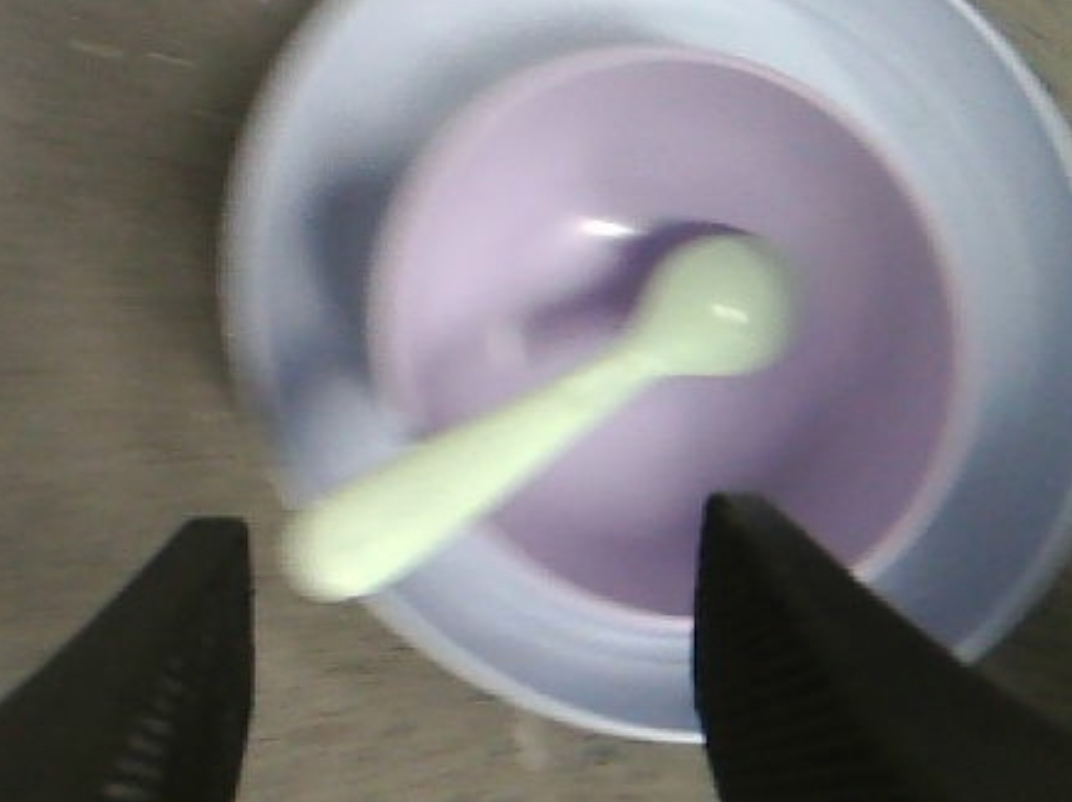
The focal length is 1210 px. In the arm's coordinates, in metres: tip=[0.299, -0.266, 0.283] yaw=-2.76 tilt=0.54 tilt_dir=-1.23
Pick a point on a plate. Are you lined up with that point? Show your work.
Plate: pixel (1036, 190)
Spot straight below the gripper: (441, 517)
Gap right in the picture ≈ 0.150 m
Gap up in the picture ≈ 0.081 m
Picture right, in the arm's axes = (cos(yaw), sin(yaw)) = (cos(-2.76), sin(-2.76)) = (-0.928, -0.372)
Picture up, in the arm's axes = (-sin(yaw), cos(yaw)) = (0.372, -0.928)
Move = gap right × picture right + gap up × picture up = 0.150 × (-0.928, -0.372) + 0.081 × (0.372, -0.928) = (-0.109, -0.131) m
New position = tip + move = (0.299, -0.266) + (-0.109, -0.131) = (0.190, -0.397) m
Length of the move = √((-0.109)² + (-0.131)²) = 0.170 m
Lined up (within 0.02 m)? 0.170 ≥ 0.02, so no
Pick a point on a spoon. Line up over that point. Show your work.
Spoon: pixel (543, 423)
Spot straight below the gripper: (441, 517)
Gap right in the picture ≈ 0.022 m
Gap up in the picture ≈ 0.020 m
Picture right, in the arm's axes = (cos(yaw), sin(yaw)) = (cos(-2.76), sin(-2.76)) = (-0.928, -0.372)
Picture up, in the arm's axes = (-sin(yaw), cos(yaw)) = (0.372, -0.928)
Move = gap right × picture right + gap up × picture up = 0.022 × (-0.928, -0.372) + 0.020 × (0.372, -0.928) = (-0.013, -0.027) m
New position = tip + move = (0.299, -0.266) + (-0.013, -0.027) = (0.286, -0.293) m
Length of the move = √((-0.013)² + (-0.027)²) = 0.030 m
Lined up to begin with (within 0.02 m)? 0.030 ≥ 0.02, so no
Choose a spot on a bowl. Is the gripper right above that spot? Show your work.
Bowl: pixel (818, 310)
Spot straight below the gripper: (441, 517)
Gap right in the picture ≈ 0.094 m
Gap up in the picture ≈ 0.049 m
Picture right, in the arm's axes = (cos(yaw), sin(yaw)) = (cos(-2.76), sin(-2.76)) = (-0.928, -0.372)
Picture up, in the arm's axes = (-sin(yaw), cos(yaw)) = (0.372, -0.928)
Move = gap right × picture right + gap up × picture up = 0.094 × (-0.928, -0.372) + 0.049 × (0.372, -0.928) = (-0.069, -0.080) m
New position = tip + move = (0.299, -0.266) + (-0.069, -0.080) = (0.230, -0.346) m
Length of the move = √((-0.069)² + (-0.080)²) = 0.106 m
Lined up (within 0.02 m)? 0.106 ≥ 0.02, so no
